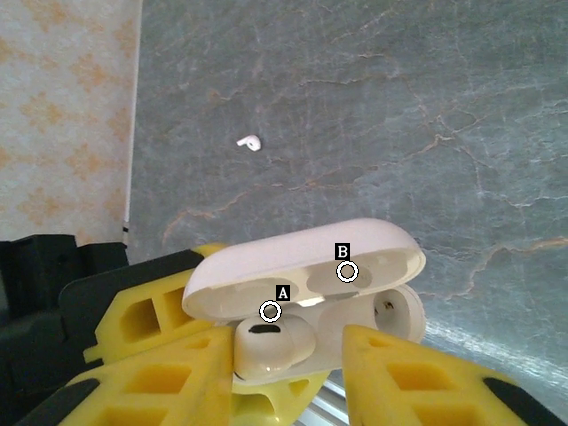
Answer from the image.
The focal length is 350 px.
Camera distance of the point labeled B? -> 8.4 cm
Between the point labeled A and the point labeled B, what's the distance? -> 2.4 cm
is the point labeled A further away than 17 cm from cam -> no
